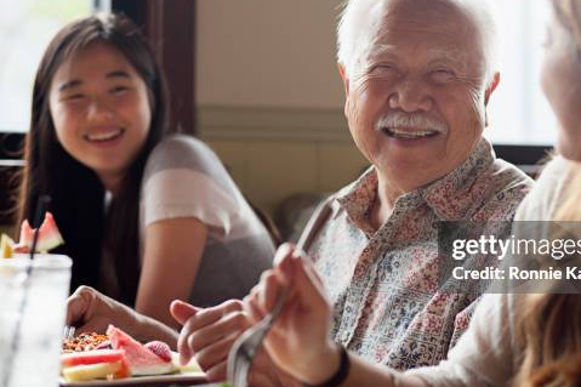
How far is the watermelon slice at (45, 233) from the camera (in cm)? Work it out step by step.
Opposite edges: (16, 243), (62, 243)
Actual size ≈ 4.1 cm
Size in pixels = 62 - 16 = 46 px
Focal length ≈ 1780 px
Distance from the camera = focal length * actual size / size in pixels = 1780 * 4.1 / 46 = 158.7 cm
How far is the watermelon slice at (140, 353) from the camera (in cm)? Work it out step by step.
Opposite edges: (111, 346), (174, 368)
Actual size ≈ 5.7 cm
Size in pixels = sqrt((174 - 111)^2 + (368 - 346)^2) = 67 px
Distance from the camera = focal length * actual size / size in pixels = 1780 * 5.7 / 67 = 151.4 cm
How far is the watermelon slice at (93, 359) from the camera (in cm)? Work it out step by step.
Opposite edges: (61, 359), (124, 355)
Actual size ≈ 5.3 cm
Size in pixels = sqrt((124 - 61)^2 + (359 - 355)^2) = 63 px
Distance from the camera = focal length * actual size / size in pixels = 1780 * 5.3 / 63 = 149.7 cm
